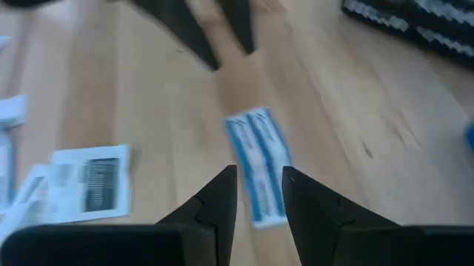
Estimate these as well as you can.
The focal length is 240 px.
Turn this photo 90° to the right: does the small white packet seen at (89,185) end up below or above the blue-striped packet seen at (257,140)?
Above.
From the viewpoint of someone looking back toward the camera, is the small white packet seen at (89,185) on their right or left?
Right.
